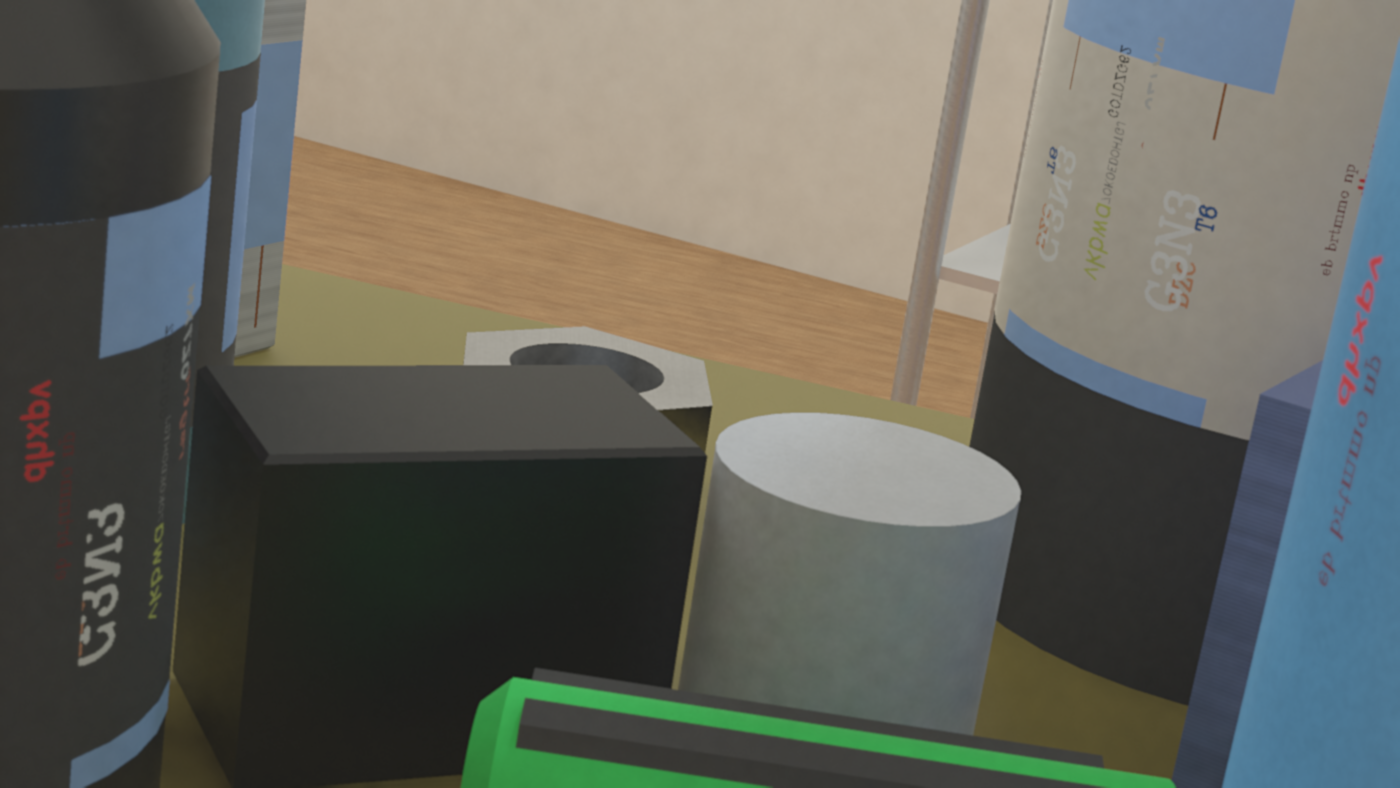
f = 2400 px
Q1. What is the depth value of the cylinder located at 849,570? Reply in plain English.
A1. From the lens, the cylinder located at 849,570 is about 272 mm away.

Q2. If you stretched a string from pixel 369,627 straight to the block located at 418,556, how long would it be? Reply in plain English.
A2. The real-world distance between pixel 369,627 and the block located at 418,556 is approximately 10 mm.

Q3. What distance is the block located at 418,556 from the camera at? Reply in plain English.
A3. The z-distance from the camera to the block located at 418,556 is 274 mm.

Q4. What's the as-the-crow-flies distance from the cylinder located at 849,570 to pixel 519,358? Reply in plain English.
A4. The estimated distance from pixel 519,358 to the cylinder located at 849,570 is 122 mm.

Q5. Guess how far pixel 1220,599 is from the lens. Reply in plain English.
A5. Pixel 1220,599 has a depth from the camera of 282 mm.

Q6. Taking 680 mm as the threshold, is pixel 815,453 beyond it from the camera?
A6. No

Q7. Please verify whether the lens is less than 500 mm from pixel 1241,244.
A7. Yes

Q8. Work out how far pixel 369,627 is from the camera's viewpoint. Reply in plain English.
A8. Looking through the camera, pixel 369,627 is about 274 mm away.

